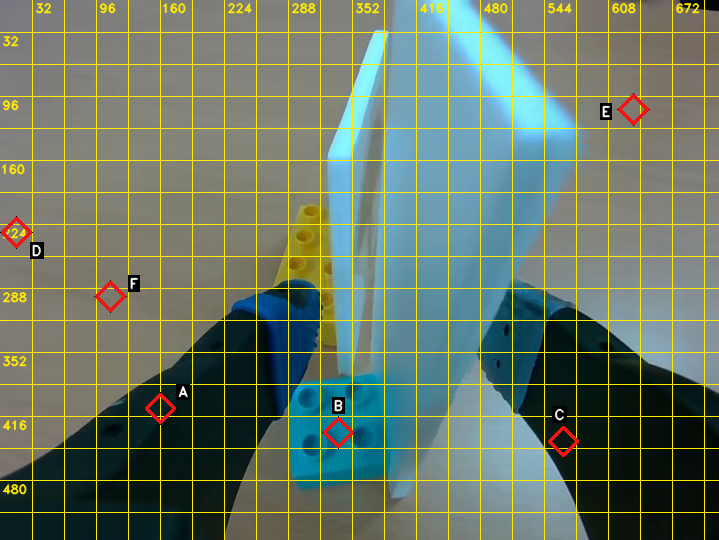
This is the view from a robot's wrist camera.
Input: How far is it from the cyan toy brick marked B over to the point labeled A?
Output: 8.4 centimeters
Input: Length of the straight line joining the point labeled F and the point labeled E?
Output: 35.6 centimeters
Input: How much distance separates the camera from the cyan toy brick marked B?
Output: 14.8 centimeters
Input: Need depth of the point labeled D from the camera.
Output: 22.3 centimeters
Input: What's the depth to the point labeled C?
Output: 10.1 centimeters
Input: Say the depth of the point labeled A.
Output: 7.4 centimeters
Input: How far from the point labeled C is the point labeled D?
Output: 26.2 centimeters
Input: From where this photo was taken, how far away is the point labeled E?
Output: 31.6 centimeters
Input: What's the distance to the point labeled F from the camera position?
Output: 20.2 centimeters
